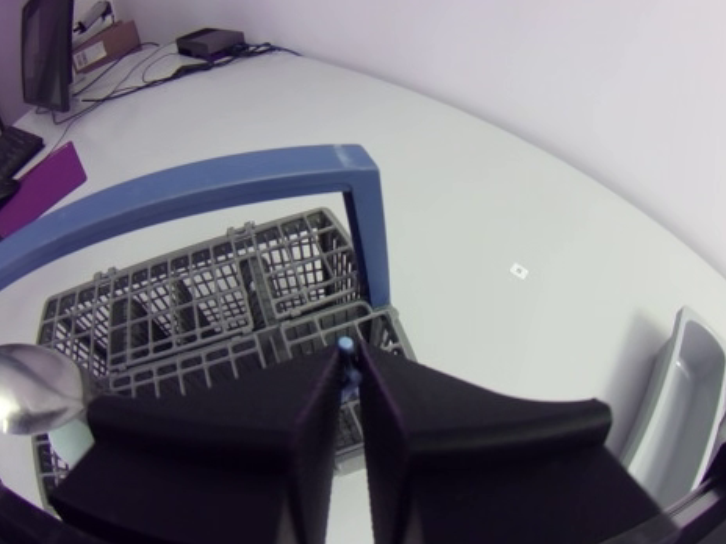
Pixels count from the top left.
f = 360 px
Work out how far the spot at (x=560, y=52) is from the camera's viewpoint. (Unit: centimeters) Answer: ~38.3 cm.
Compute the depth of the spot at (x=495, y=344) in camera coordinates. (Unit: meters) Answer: ~0.298 m.
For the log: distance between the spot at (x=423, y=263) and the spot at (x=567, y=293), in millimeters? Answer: ~159 mm.
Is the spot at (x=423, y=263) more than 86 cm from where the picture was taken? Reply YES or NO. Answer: NO.
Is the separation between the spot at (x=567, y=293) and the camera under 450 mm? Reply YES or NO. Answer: YES.
